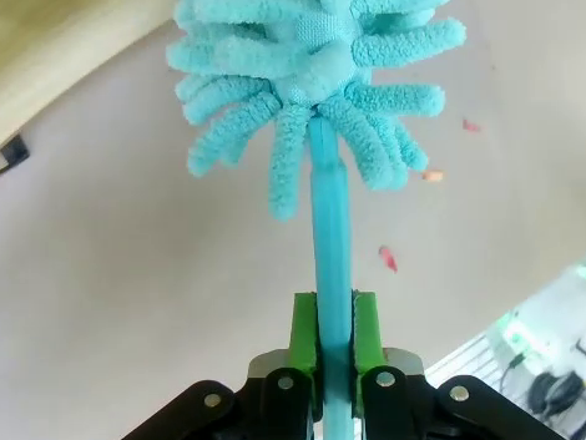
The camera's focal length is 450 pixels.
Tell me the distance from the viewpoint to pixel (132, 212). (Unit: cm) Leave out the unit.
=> 34.2
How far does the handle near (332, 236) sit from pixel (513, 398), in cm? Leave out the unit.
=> 78.6
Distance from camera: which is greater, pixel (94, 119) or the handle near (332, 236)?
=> pixel (94, 119)
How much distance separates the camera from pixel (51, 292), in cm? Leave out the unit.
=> 34.8
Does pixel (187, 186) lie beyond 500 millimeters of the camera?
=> no
